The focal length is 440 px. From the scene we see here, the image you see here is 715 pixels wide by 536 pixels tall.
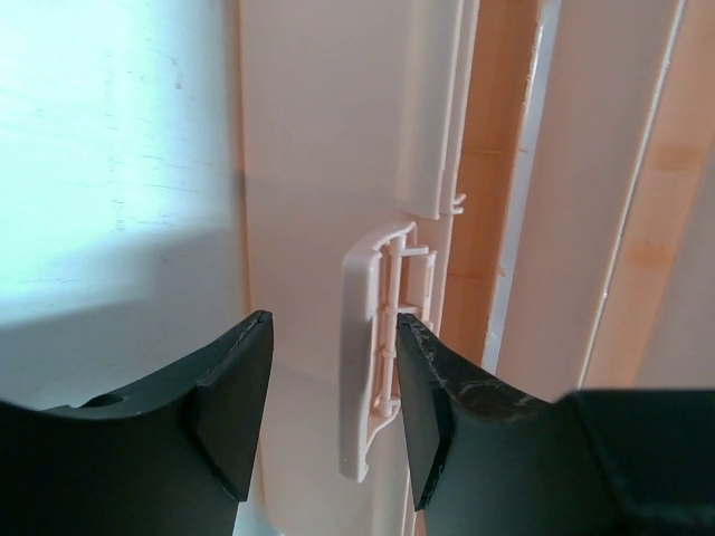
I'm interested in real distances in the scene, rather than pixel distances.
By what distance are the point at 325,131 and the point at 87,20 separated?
9.0cm

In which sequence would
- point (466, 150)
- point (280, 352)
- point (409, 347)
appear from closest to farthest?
point (409, 347) → point (280, 352) → point (466, 150)

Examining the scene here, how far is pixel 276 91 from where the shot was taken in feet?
0.633

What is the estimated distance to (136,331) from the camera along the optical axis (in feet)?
0.594

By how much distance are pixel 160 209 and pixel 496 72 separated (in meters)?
0.272

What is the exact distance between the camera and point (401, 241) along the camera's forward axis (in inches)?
6.35

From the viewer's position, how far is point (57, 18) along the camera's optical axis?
133 mm

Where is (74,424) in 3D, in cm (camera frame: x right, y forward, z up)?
(-2.8, 4.4, -1.6)

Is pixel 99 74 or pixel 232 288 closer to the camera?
pixel 99 74

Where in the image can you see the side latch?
(374, 346)

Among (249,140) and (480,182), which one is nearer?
(249,140)

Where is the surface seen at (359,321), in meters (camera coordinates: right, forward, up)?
(0.003, 0.146, -0.016)

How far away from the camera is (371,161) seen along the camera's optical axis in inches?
6.94

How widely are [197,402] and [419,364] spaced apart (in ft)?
0.156

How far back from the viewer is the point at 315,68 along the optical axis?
0.179 m

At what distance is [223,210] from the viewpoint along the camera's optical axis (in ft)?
0.711

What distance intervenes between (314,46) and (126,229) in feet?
0.342

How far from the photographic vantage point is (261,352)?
13.3 centimetres
